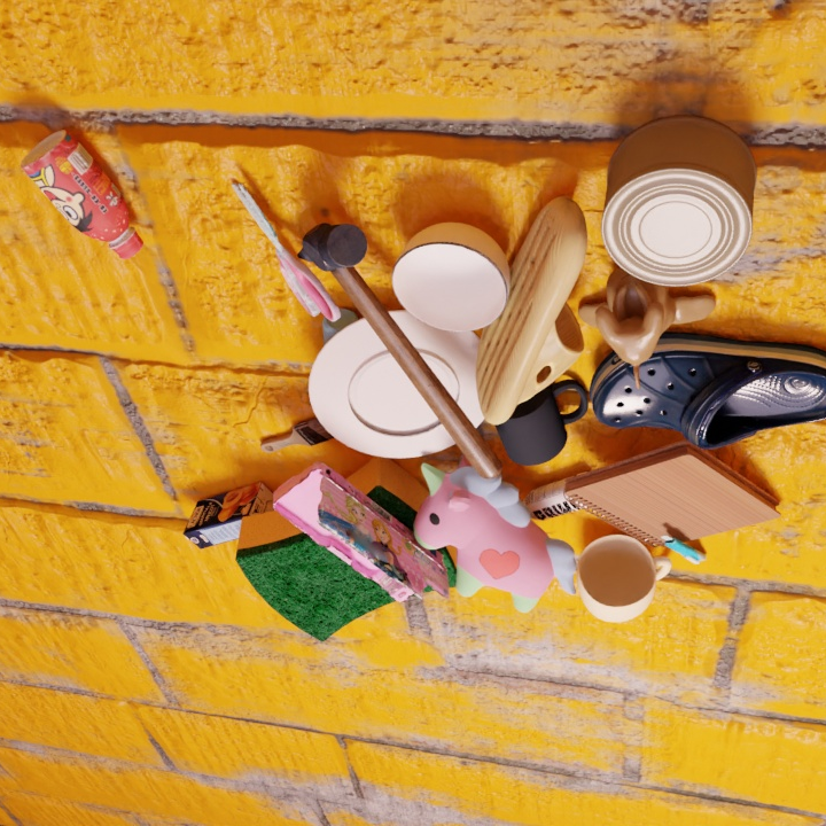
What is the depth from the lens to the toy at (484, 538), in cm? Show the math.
Edges: (422, 467), (544, 594)
Physical size across the view ≈ 20.9 cm
Size in the image = √((544 - 422)² + (594 - 467)²) = 176 px
Focal length ≈ 1050 px
Distance from the camera = focal length · physical size / size in the image = 1050 · 20.9 / 176 = 124.7 cm
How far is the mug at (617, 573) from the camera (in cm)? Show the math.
Edges: (639, 541), (594, 616)
Physical size across the view ≈ 11.1 cm
Size in the image = √((639 - 594)² + (616 - 541)²) = 87 px
Distance from the camera = focal length · physical size / size in the image = 1050 · 11.1 / 87 = 134.0 cm
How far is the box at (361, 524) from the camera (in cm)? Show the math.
Edges: (294, 478), (447, 596)
Physical size across the view ≈ 22.8 cm
Size in the image = √((447 - 294)² + (596 - 478)²) = 193 px
Distance from the camera = focal length · physical size / size in the image = 1050 · 22.8 / 193 = 124.0 cm
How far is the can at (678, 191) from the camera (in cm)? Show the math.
Edges: (678, 116), (678, 286)
Physical size across the view ≈ 14.6 cm
Size in the image = 286 - 116 = 170 px
Distance from the camera = focal length · physical size / size in the image = 1050 · 14.6 / 170 = 90.2 cm
